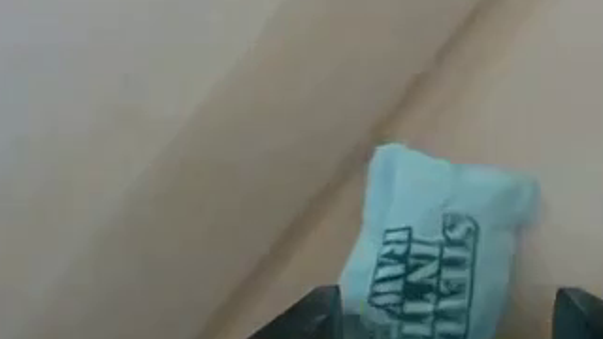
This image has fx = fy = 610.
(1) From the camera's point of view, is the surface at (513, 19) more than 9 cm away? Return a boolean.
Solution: True
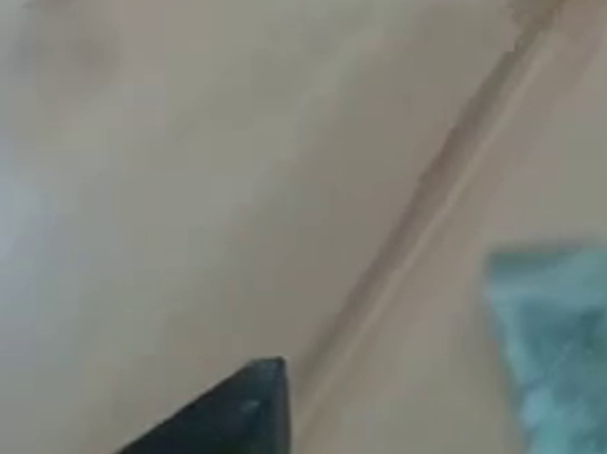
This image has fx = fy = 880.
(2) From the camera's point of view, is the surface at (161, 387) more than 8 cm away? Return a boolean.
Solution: True
